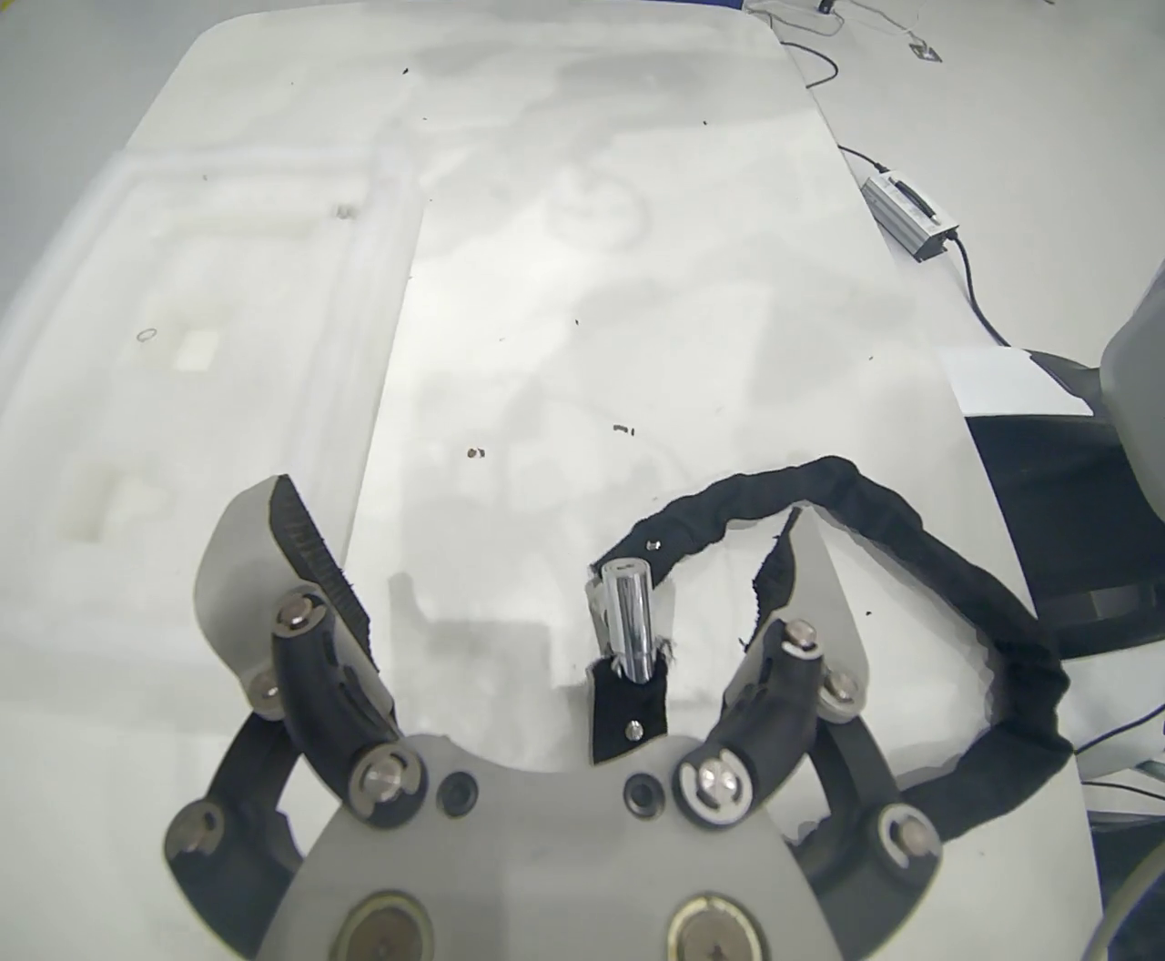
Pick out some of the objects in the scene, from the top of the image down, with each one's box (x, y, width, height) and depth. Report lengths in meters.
1. translucent white plastic lid: [0, 150, 422, 511]; 0.223 m
2. silver power adapter: [861, 170, 97, 92]; 1.089 m
3. black chain bicycle lock: [592, 457, 480, 384]; 0.206 m

